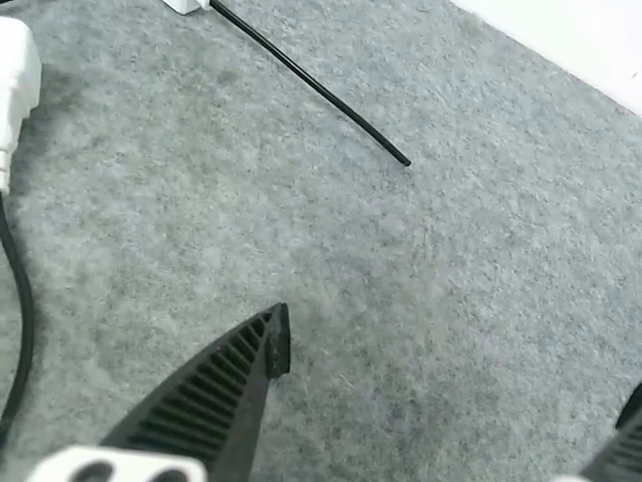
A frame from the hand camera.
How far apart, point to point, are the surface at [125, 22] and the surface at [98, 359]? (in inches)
6.2 in
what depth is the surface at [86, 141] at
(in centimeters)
17.9 cm
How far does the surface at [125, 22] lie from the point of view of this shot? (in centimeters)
21.3 cm
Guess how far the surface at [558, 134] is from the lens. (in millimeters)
312 mm
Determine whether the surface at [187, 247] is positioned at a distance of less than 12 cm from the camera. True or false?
false
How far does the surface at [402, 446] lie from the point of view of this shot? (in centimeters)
17.4 cm
